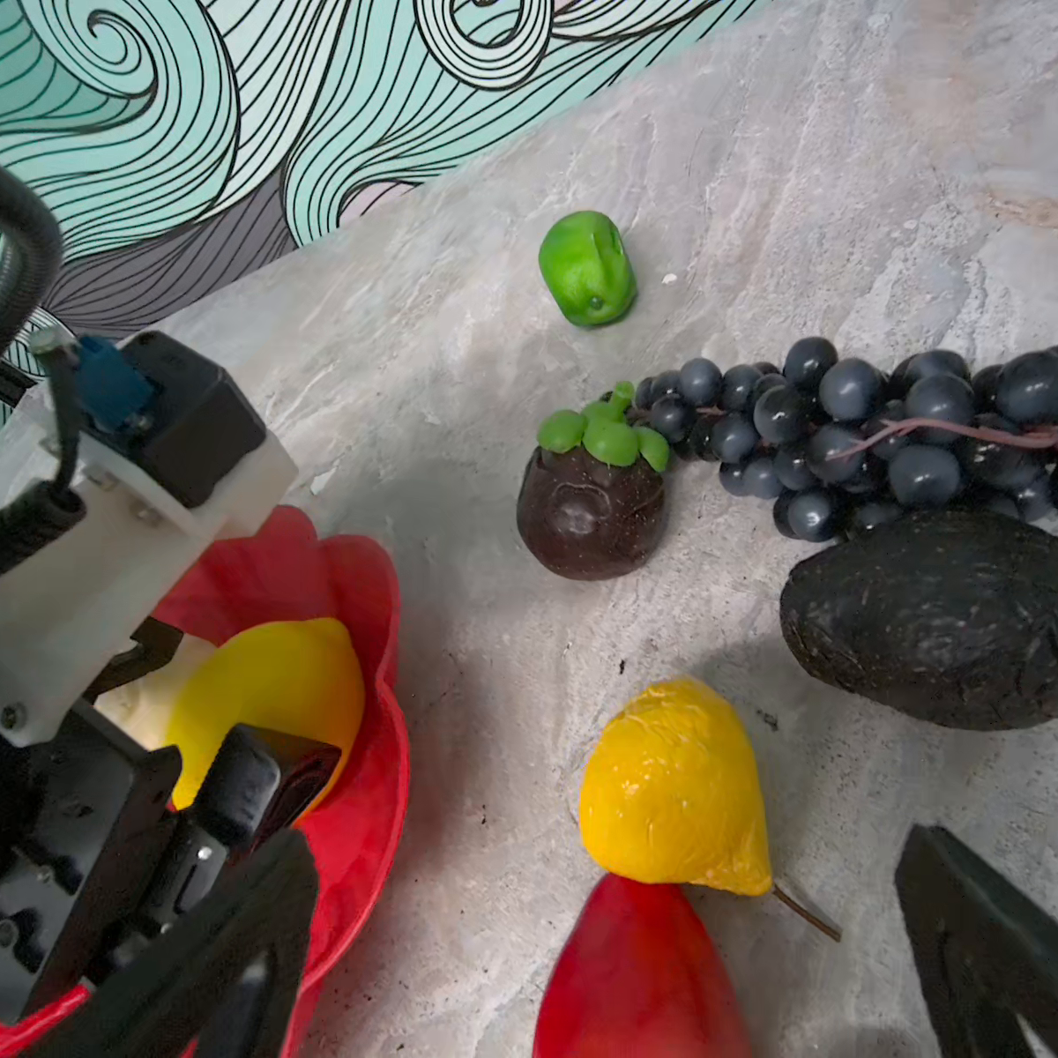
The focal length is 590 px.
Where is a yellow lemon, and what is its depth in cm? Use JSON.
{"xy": [672, 795], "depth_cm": 15.8}
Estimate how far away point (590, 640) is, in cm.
24.8
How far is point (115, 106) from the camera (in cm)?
52.1
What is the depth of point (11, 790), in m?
0.138
